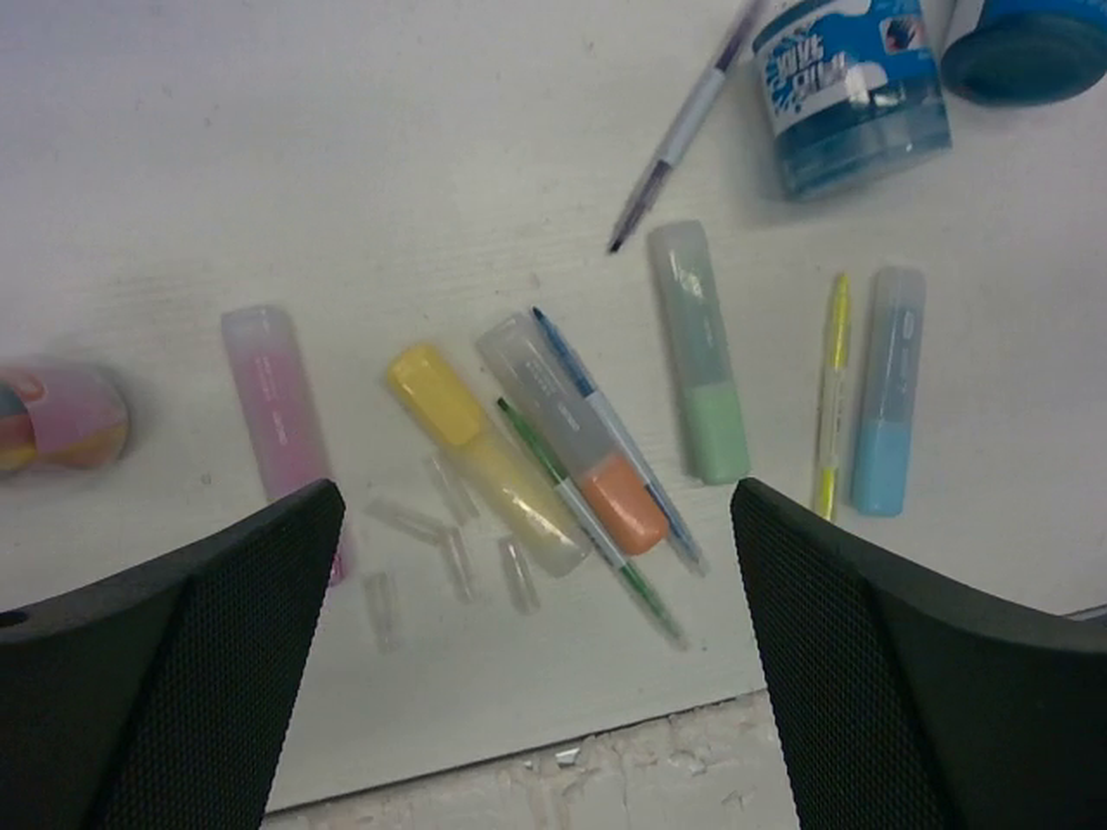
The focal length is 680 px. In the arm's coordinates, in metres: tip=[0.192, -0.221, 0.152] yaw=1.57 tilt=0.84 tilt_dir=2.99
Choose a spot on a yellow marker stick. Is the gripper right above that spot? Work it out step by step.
Yellow marker stick: pixel (476, 459)
Where the gripper would land: (485, 473)
Error right in the image ≈ -0.004 m
Error up in the image ≈ 0.006 m
Image right, in the arm's axes = (cos(yaw), sin(yaw)) = (cos(1.57), sin(1.57)) = (0.001, 1.000)
Image up, in the arm's axes = (-sin(yaw), cos(yaw)) = (-1.000, 0.001)
Move = error right × image right + error up × image up = -0.004 × (0.001, 1.000) + 0.006 × (-1.000, 0.001) = (-0.006, -0.004) m
Target = tip + move = (0.192, -0.221) + (-0.006, -0.004) = (0.186, -0.225) m
Distance to move = √((-0.006)² + (-0.004)²) = 0.007 m
Lined up (within 0.02 m)? 0.007 < 0.02, so yes
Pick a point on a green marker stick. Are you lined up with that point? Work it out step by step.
Green marker stick: pixel (699, 355)
Where the gripper would land: (485, 473)
Error right in the image ≈ 0.093 m
Error up in the image ≈ 0.051 m
Image right, in the arm's axes = (cos(yaw), sin(yaw)) = (cos(1.57), sin(1.57)) = (0.001, 1.000)
Image up, in the arm's axes = (-sin(yaw), cos(yaw)) = (-1.000, 0.001)
Move = error right × image right + error up × image up = 0.093 × (0.001, 1.000) + 0.051 × (-1.000, 0.001) = (-0.051, 0.093) m
Target = tip + move = (0.192, -0.221) + (-0.051, 0.093) = (0.141, -0.128) m
Distance to move = √((-0.051)² + 0.093²) = 0.106 m
Lined up (within 0.02 m)? 0.106 ≥ 0.02, so no
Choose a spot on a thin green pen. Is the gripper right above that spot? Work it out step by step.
Thin green pen: pixel (595, 526)
Where the gripper would land: (485, 473)
Error right in the image ≈ 0.049 m
Error up in the image ≈ -0.025 m
Image right, in the arm's axes = (cos(yaw), sin(yaw)) = (cos(1.57), sin(1.57)) = (0.001, 1.000)
Image up, in the arm's axes = (-sin(yaw), cos(yaw)) = (-1.000, 0.001)
Move = error right × image right + error up × image up = 0.049 × (0.001, 1.000) + (-0.025) × (-1.000, 0.001) = (0.025, 0.049) m
Target = tip + move = (0.192, -0.221) + (0.025, 0.049) = (0.217, -0.172) m
Distance to move = √(0.025² + 0.049²) = 0.055 m
Lined up (within 0.02 m)? 0.055 ≥ 0.02, so no
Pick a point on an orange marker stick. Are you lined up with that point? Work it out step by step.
Orange marker stick: pixel (580, 433)
Where the gripper would land: (485, 473)
Error right in the image ≈ 0.040 m
Error up in the image ≈ 0.017 m
Image right, in the arm's axes = (cos(yaw), sin(yaw)) = (cos(1.57), sin(1.57)) = (0.001, 1.000)
Image up, in the arm's axes = (-sin(yaw), cos(yaw)) = (-1.000, 0.001)
Move = error right × image right + error up × image up = 0.040 × (0.001, 1.000) + 0.017 × (-1.000, 0.001) = (-0.017, 0.040) m
Target = tip + move = (0.192, -0.221) + (-0.017, 0.040) = (0.175, -0.181) m
Distance to move = √((-0.017)² + 0.040²) = 0.043 m
Lined up (within 0.02 m)? 0.043 ≥ 0.02, so no
